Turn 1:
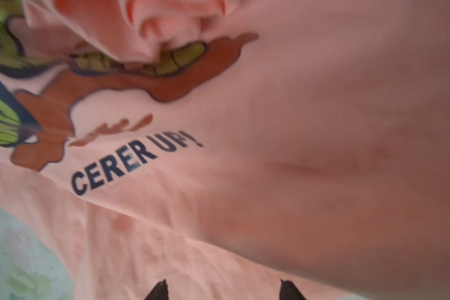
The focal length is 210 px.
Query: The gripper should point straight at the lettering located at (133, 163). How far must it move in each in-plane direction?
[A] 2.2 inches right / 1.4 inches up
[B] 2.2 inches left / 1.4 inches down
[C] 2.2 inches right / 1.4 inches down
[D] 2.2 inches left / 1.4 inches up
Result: D
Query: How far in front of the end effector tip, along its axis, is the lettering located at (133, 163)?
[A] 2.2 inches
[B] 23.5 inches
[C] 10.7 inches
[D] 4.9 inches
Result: A
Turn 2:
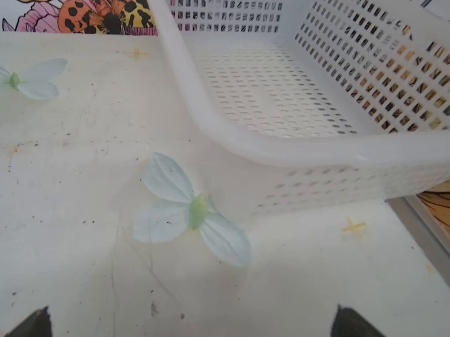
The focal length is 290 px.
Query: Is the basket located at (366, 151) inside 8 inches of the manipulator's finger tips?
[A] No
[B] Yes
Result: B
